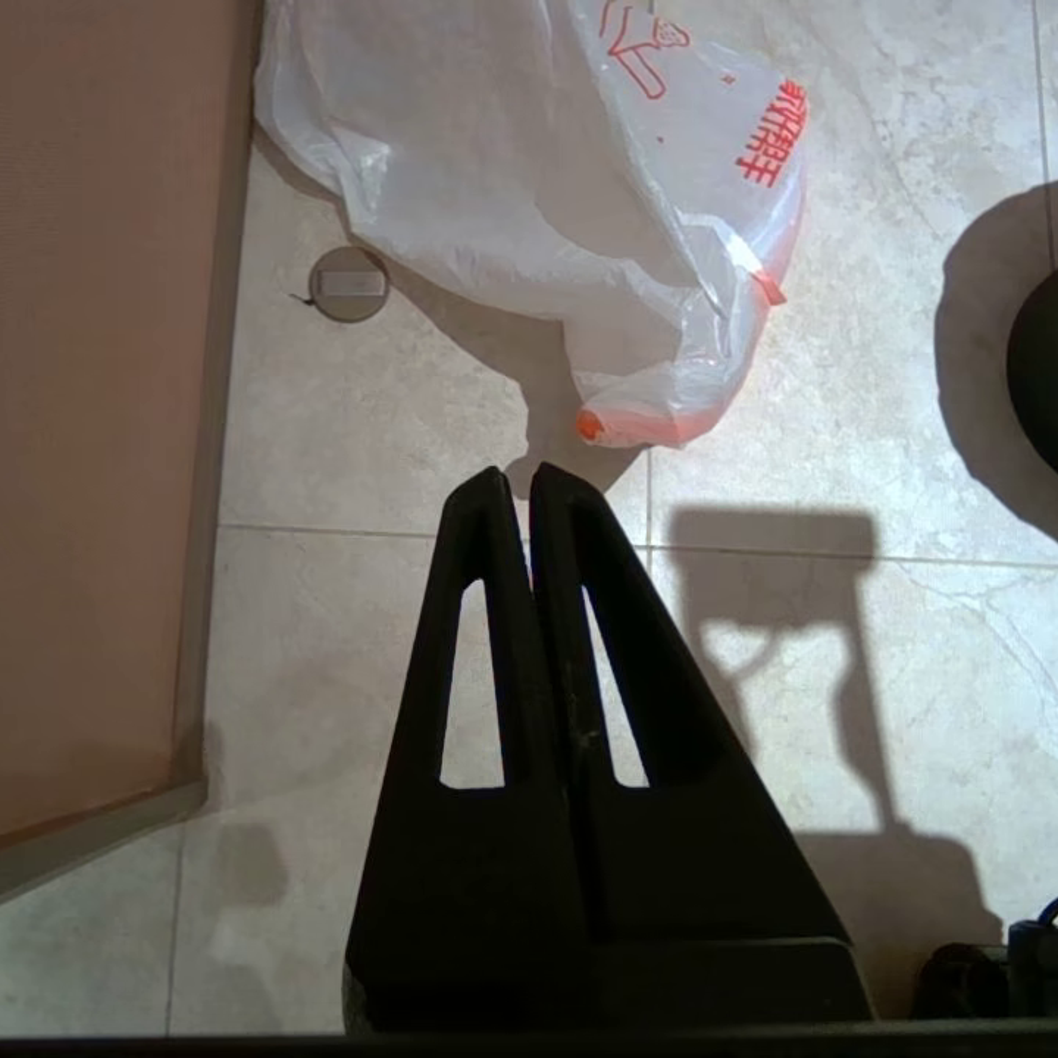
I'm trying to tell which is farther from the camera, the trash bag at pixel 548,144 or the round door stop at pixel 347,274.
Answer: The round door stop
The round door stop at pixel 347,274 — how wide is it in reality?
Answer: About 5.8 centimetres
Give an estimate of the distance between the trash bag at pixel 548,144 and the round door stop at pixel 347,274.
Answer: About 20.4 centimetres
